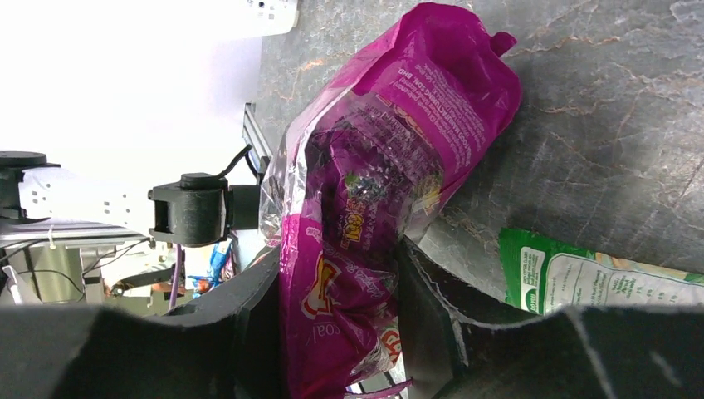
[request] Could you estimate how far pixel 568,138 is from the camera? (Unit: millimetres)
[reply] Roughly 141 millimetres.
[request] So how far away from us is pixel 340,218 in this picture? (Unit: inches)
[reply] Roughly 4.3 inches.
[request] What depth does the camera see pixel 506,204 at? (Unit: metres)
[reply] Roughly 0.168 metres.
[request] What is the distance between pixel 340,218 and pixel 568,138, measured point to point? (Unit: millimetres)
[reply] Roughly 99 millimetres.
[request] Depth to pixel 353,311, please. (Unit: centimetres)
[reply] Roughly 11.0 centimetres.
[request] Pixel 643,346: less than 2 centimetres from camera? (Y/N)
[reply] N.
